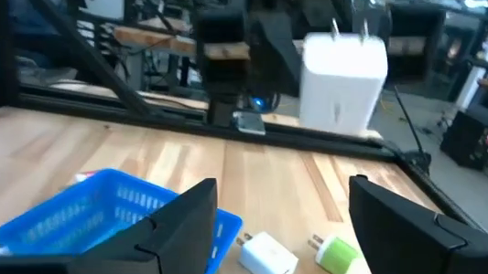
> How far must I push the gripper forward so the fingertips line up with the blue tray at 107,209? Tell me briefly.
Around 6 inches to go.
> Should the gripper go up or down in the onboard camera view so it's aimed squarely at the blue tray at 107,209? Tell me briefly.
Down, toward the blue tray at 107,209.
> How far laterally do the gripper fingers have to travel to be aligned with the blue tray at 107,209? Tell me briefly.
Best guess: 7 inches to the left.
